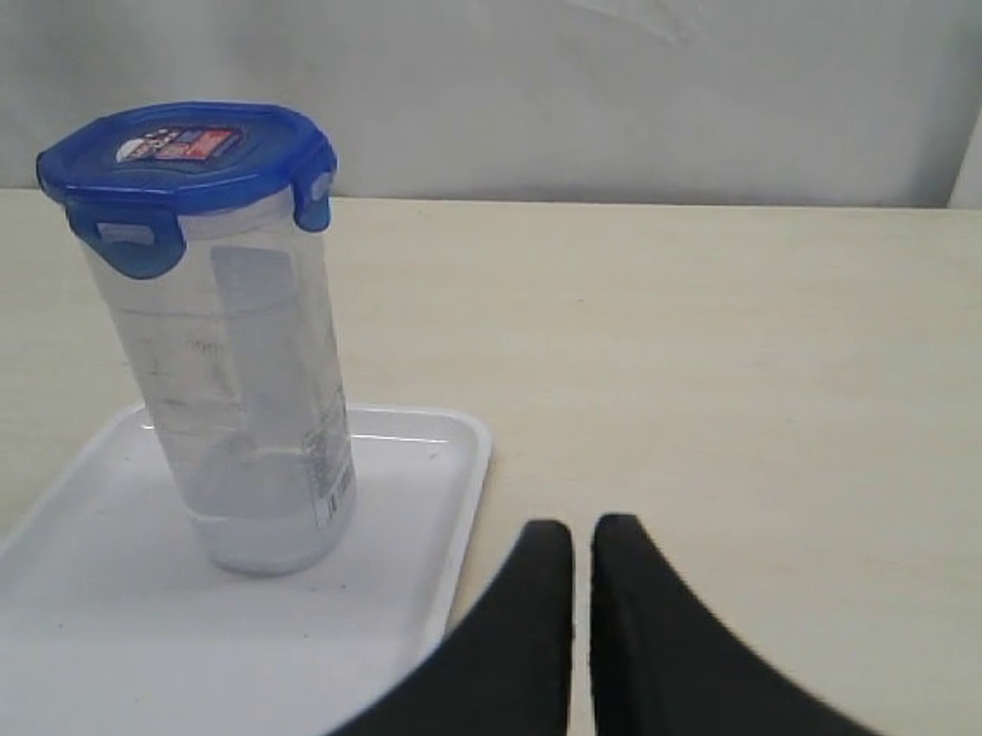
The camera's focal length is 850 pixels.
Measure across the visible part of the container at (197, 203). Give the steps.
True size: about 18.4 cm
Edge pixels: (158, 106), (346, 524)
Size in the image = sqrt((346 - 158)^2 + (524 - 106)^2) = 458 px
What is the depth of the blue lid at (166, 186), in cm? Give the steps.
True size: about 8.2 cm
Edge pixels: (68, 214), (327, 141)
Size in the image = sqrt((327 - 68)^2 + (214 - 141)^2) = 269 px
Distance = focal length * true size / size in the image = 850 * 8.2 / 269 = 25.9 cm
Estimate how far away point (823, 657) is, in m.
0.335
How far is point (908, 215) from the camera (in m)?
0.706
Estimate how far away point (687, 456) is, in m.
0.436
